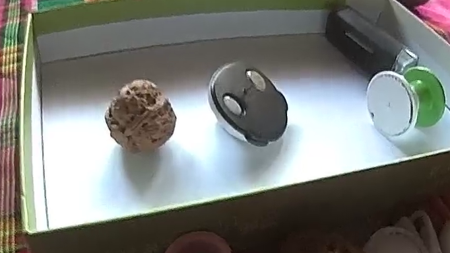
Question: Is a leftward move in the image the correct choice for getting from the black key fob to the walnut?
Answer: yes

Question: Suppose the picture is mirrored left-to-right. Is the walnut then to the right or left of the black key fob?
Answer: right

